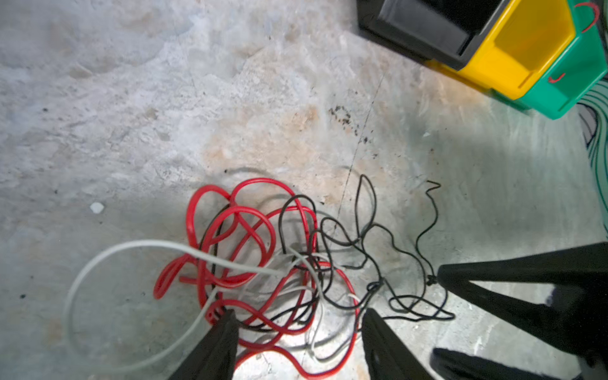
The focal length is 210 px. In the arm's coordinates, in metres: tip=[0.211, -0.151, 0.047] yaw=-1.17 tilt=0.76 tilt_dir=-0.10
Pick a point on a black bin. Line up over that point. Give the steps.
Black bin: at (442, 29)
Going straight down, the gripper lands at: (273, 300)
Gap right in the picture ≈ 0.140 m
Gap up in the picture ≈ 0.201 m
Picture right, in the arm's axes = (cos(yaw), sin(yaw)) = (cos(-1.17), sin(-1.17)) = (0.390, -0.921)
Picture up, in the arm's axes = (-sin(yaw), cos(yaw)) = (0.921, 0.390)
Move = gap right · picture right + gap up · picture up = 0.140 · (0.390, -0.921) + 0.201 · (0.921, 0.390) = (0.240, -0.051) m
Target = tip + move = (0.211, -0.151) + (0.240, -0.051) = (0.451, -0.202) m
Length of the move = √(0.240² + (-0.051)²) = 0.245 m
Lined up before moving (within 0.02 m)? 0.245 ≥ 0.02, so no
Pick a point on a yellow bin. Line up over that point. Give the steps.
Yellow bin: at (533, 32)
Going straight down, the gripper lands at: (273, 300)
Gap right in the picture ≈ 0.299 m
Gap up in the picture ≈ 0.255 m
Picture right, in the arm's axes = (cos(yaw), sin(yaw)) = (cos(-1.17), sin(-1.17)) = (0.390, -0.921)
Picture up, in the arm's axes = (-sin(yaw), cos(yaw)) = (0.921, 0.390)
Move = gap right · picture right + gap up · picture up = 0.299 · (0.390, -0.921) + 0.255 · (0.921, 0.390) = (0.351, -0.176) m
Target = tip + move = (0.211, -0.151) + (0.351, -0.176) = (0.562, -0.327) m
Length of the move = √(0.351² + (-0.176)²) = 0.393 m
Lined up before moving (within 0.02 m)? 0.393 ≥ 0.02, so no
